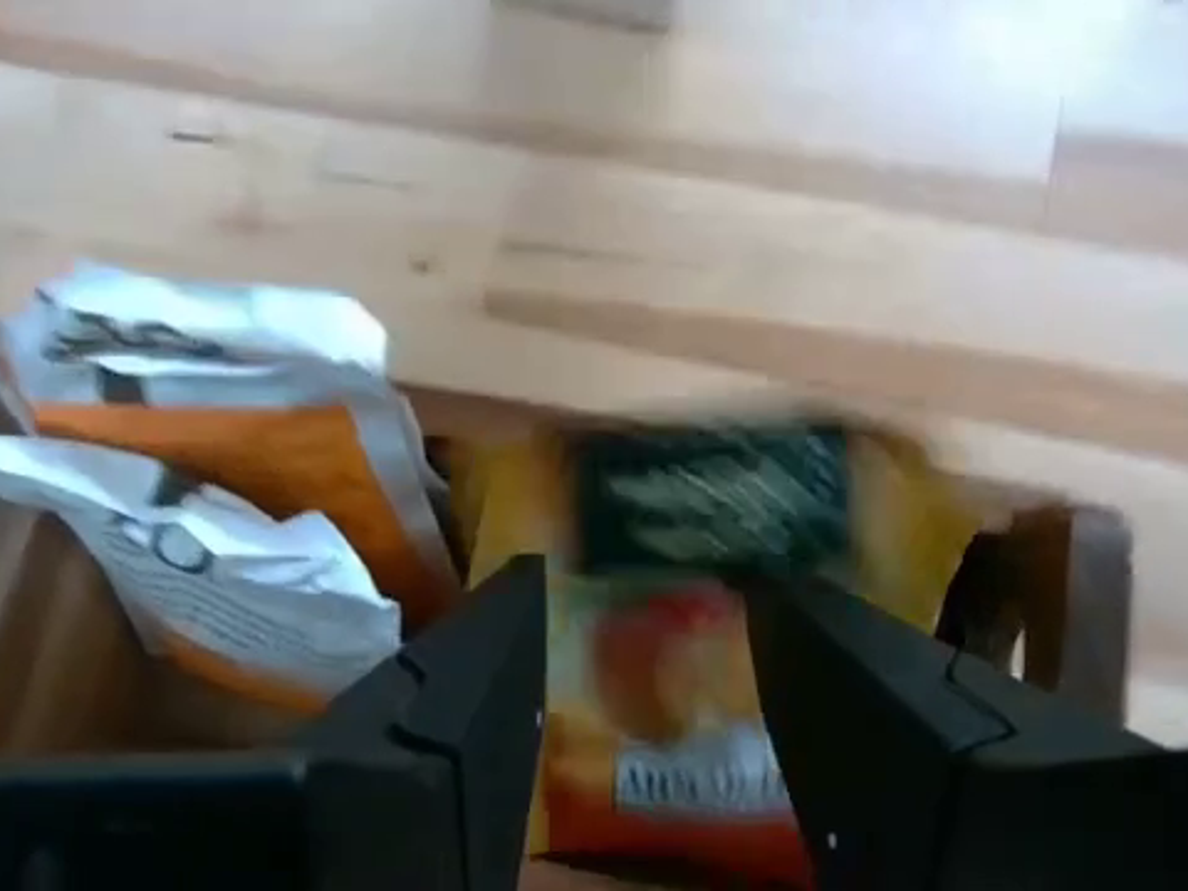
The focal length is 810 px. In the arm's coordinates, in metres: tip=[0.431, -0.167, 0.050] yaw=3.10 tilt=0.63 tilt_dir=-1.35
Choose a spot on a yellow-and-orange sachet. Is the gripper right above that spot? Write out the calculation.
Yellow-and-orange sachet: at (706, 617)
Spot straight below the gripper: (656, 586)
Gap right in the picture ~ 0.006 m
Gap up in the picture ~ -0.005 m
Picture right, in the arm's axes = (cos(yaw), sin(yaw)) = (cos(3.10), sin(3.10)) = (-0.999, 0.042)
Picture up, in the arm's axes = (-sin(yaw), cos(yaw)) = (-0.042, -0.999)
Move = gap right * picture right + gap up * picture up = 0.006 * (-0.999, 0.042) + (-0.005) * (-0.042, -0.999) = (-0.006, 0.005) m
Target = tip + move = (0.431, -0.167) + (-0.006, 0.005) = (0.425, -0.162) m
Length of the move = sqrt((-0.006)**2 + 0.005**2) = 0.008 m
Lined up (within 0.02 m)? 0.008 < 0.02, so yes
